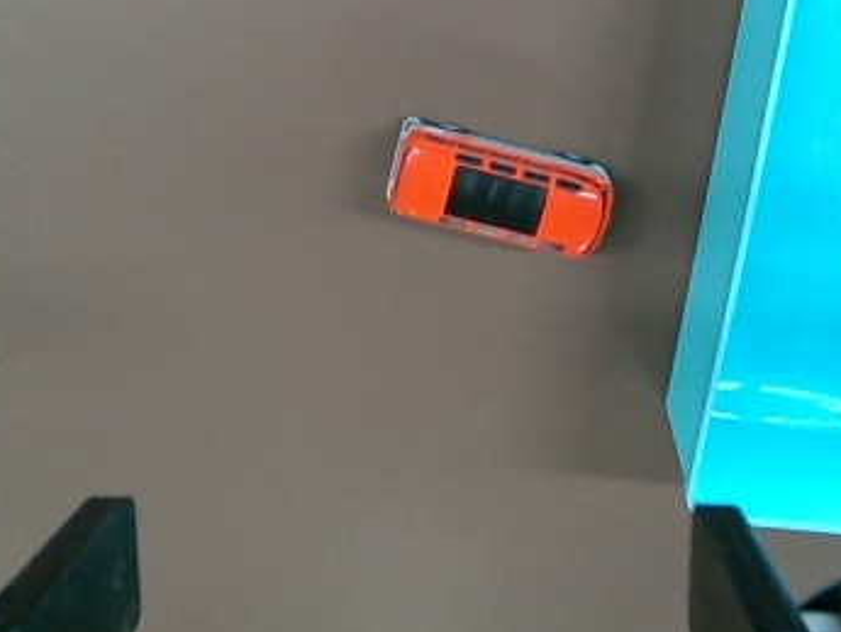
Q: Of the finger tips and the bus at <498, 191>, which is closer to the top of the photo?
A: The bus at <498, 191> is nearer the top of the photo than the finger tips.
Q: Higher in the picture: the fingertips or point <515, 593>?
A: In the picture, the fingertips appear higher than point <515, 593>.
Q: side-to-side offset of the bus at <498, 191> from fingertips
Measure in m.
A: Around 0.022 meters right.
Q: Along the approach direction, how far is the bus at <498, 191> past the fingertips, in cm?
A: Around 33.2 centimeters to go.
